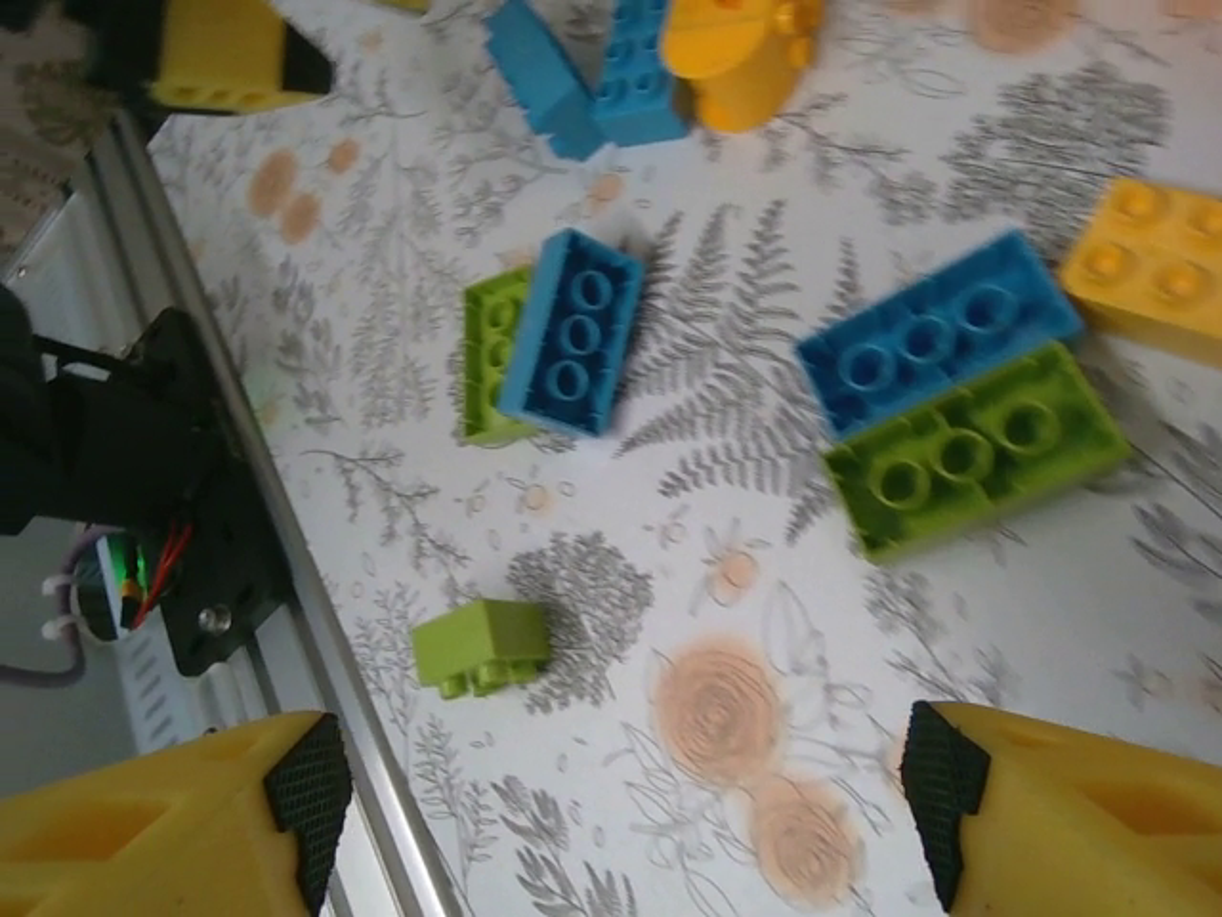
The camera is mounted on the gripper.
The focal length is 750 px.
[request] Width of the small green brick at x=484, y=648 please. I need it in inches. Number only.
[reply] 1.2
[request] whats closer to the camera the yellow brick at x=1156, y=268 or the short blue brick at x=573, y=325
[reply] yellow brick
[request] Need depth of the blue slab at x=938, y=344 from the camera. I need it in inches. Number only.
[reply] 7.7
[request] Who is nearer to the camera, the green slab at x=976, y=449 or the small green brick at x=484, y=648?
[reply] green slab
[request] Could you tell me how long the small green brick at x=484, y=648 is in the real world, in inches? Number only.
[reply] 1.7
